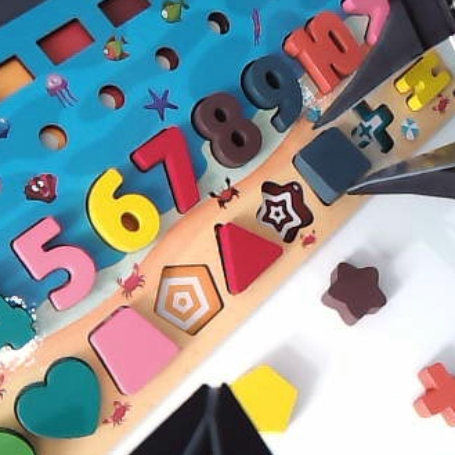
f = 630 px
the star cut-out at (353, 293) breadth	3.2 cm
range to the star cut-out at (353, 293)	33.6 cm
